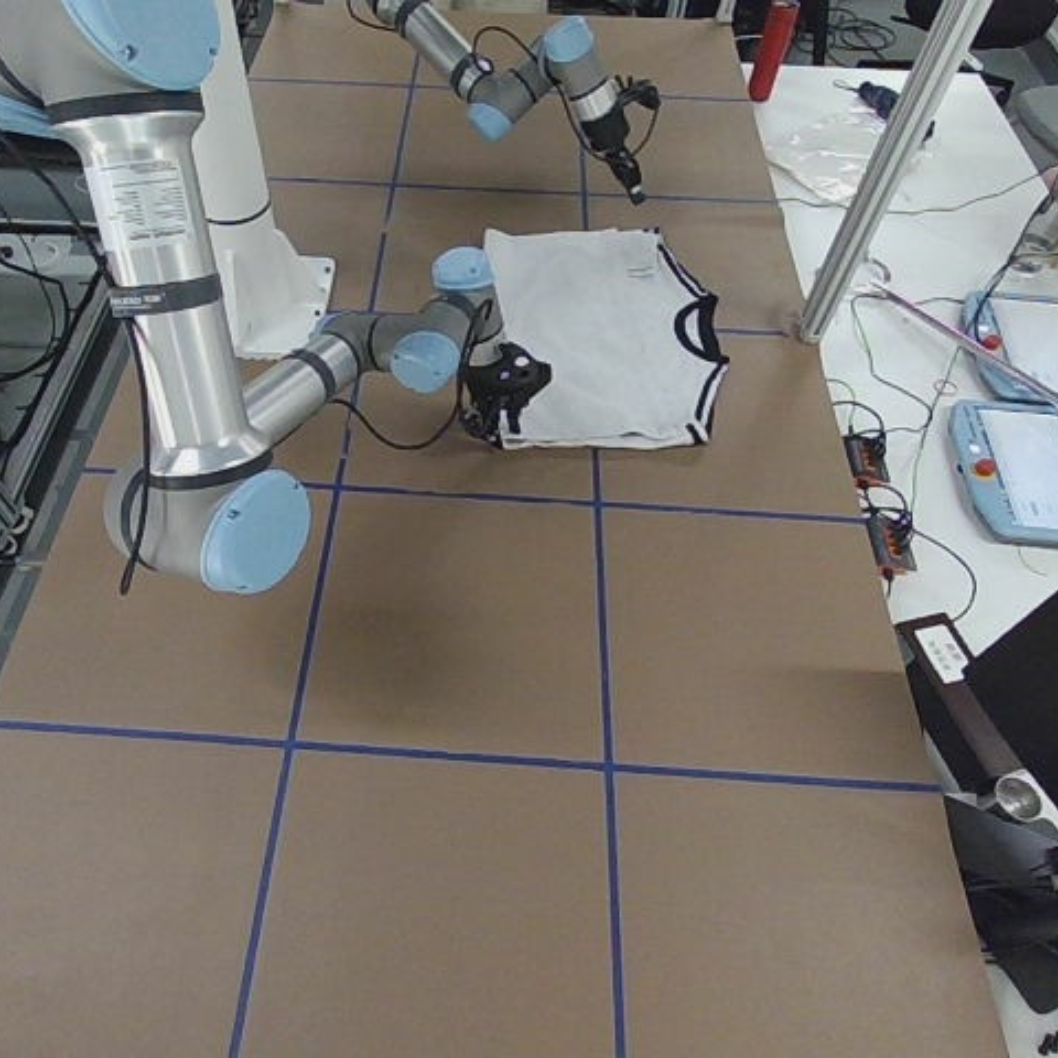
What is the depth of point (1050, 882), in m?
0.983
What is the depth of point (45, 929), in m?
0.905
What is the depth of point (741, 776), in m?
1.002
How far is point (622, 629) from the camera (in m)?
1.118
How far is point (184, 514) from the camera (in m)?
0.712
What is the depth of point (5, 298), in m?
2.593
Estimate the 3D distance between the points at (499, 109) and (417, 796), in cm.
116.9
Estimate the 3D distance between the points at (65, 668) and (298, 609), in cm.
31.4
